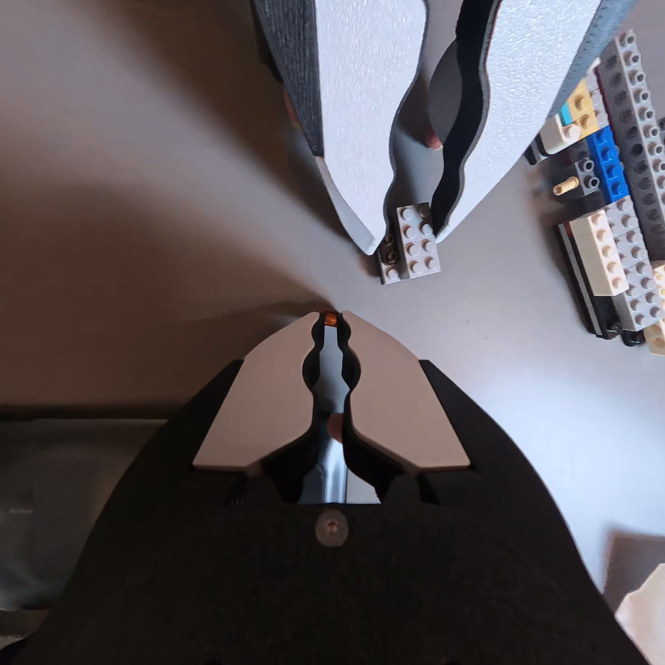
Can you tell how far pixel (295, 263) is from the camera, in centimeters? Estimated at 14.5 centimeters.
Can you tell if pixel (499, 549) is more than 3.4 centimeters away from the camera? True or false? true
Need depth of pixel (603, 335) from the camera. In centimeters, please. It's 14.9 centimeters away.
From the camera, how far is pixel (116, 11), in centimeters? Depth: 12.4 centimeters.
